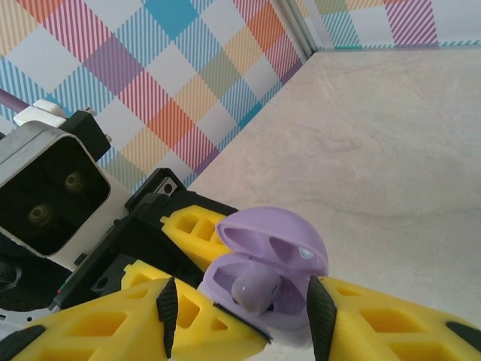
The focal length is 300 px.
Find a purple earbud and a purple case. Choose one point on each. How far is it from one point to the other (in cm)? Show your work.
Purple earbud: at (254, 289), depth: about 10.2 cm
Purple case: at (273, 237), depth: about 10.7 cm
Offset in the image plane: about 1.9 cm
Depth offset = 10.7 - 10.2 = 0.5 cm
Total distance = sqrt(offset in the image plane^2 + depth offset^2) = sqrt(1.9^2 + 0.5^2) = 2.0 cm
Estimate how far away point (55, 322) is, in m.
0.064
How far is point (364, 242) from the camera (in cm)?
38.2
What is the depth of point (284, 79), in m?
0.834
